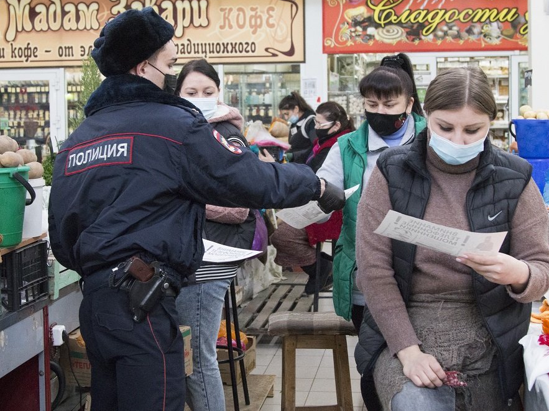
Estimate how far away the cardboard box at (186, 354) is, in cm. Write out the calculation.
Edge pixels: (185, 325), (190, 374)
Real size ≈ 21.2 cm
Size in the image = √((190 − 185)² + (374 − 325)²) = 49 px
Focal length ≈ 660 px
Depth = focal length × real size / size in the image = 660 × 21.2 / 49 = 285.6 cm
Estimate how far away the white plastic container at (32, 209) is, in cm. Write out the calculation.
Edge pixels: (34, 179), (33, 238)
Real size ≈ 26.2 cm
Size in the image = √((34 − 33)² + (238 − 179)²) = 59 px
Depth = focal length × real size / size in the image = 660 × 26.2 / 59 = 293.1 cm
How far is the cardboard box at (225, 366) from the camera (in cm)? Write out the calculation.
Edge pixels: (256, 337), (223, 384)
Real size ≈ 36.1 cm
Size in the image = √((256 − 223)² + (384 − 337)²) = 57 px
Depth = focal length × real size / size in the image = 660 × 36.1 / 57 = 418.0 cm
